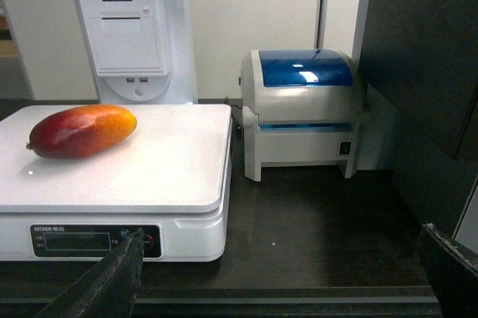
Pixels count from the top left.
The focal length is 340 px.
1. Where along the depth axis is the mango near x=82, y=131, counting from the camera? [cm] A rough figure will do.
about 38 cm
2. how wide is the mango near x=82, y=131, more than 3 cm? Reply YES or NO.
YES
